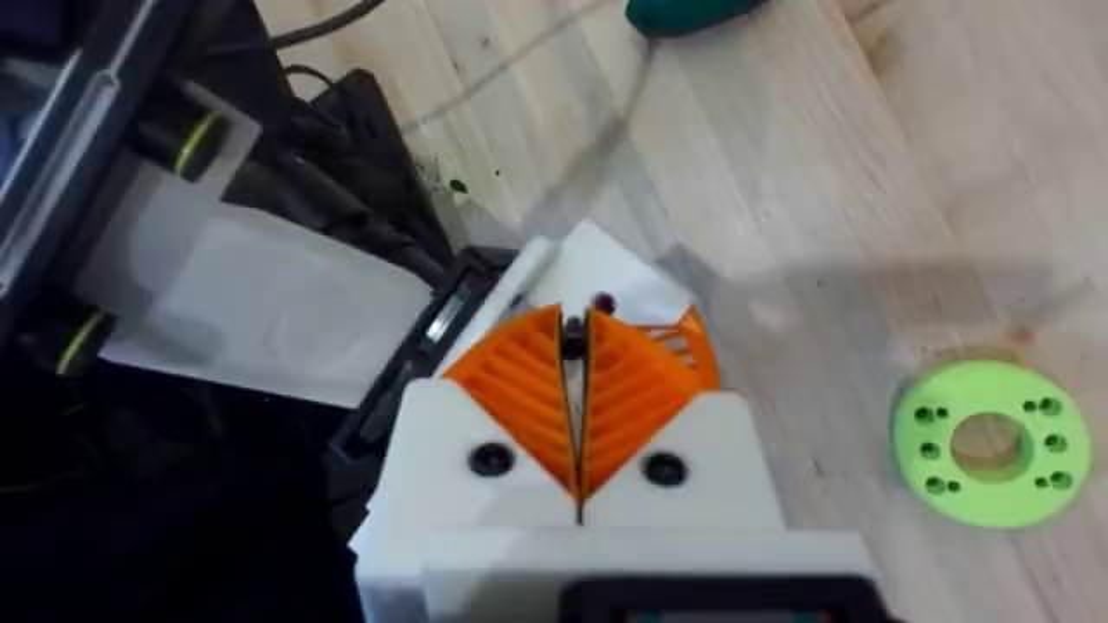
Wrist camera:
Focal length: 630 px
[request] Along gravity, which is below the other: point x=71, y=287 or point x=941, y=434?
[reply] Point x=941, y=434.
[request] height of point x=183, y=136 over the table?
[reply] 288 millimetres.
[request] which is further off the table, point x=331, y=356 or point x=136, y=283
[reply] Point x=136, y=283.
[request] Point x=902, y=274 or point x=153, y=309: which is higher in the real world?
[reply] Point x=153, y=309.
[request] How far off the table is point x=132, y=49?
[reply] 300 millimetres.
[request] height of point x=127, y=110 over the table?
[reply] 297 millimetres.
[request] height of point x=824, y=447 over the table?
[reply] 0 millimetres.
